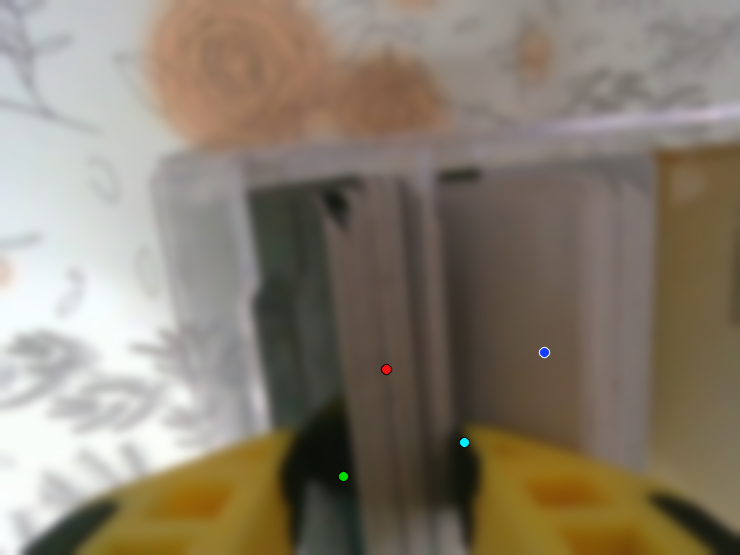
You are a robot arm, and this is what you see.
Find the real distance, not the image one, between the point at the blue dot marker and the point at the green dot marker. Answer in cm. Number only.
4.4
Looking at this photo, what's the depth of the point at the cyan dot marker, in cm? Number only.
8.2
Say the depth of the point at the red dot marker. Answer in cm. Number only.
7.6
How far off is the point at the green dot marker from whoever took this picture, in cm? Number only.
8.5
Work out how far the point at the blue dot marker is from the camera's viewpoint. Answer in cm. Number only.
7.9
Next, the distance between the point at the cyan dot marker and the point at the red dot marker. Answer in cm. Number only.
2.1
